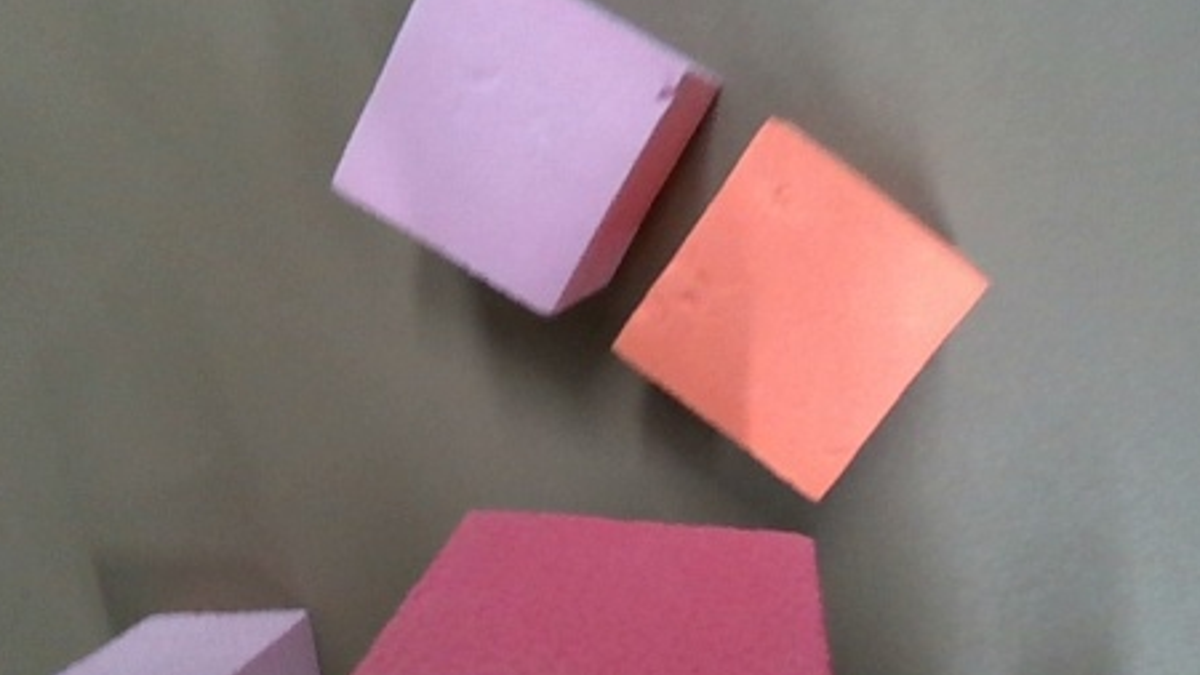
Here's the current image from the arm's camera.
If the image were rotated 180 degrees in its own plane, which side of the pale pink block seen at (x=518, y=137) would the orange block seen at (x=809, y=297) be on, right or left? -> Left.
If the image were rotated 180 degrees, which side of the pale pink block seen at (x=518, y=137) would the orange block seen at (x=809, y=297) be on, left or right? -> Left.
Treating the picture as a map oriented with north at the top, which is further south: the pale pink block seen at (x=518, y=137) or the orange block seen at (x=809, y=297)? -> The orange block.
